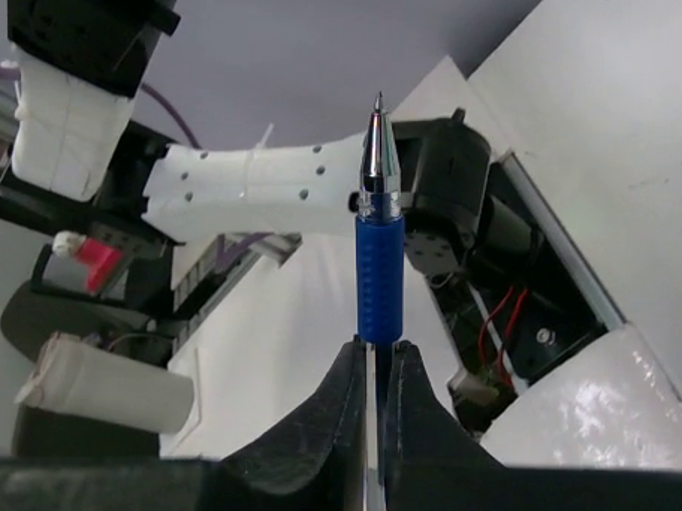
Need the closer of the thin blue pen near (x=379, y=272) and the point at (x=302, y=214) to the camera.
thin blue pen near (x=379, y=272)

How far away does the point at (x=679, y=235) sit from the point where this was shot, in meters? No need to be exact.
0.35

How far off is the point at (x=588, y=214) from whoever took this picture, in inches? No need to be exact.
16

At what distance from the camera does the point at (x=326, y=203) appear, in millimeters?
387

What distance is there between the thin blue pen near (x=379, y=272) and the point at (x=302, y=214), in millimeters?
285

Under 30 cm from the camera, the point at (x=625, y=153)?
nope

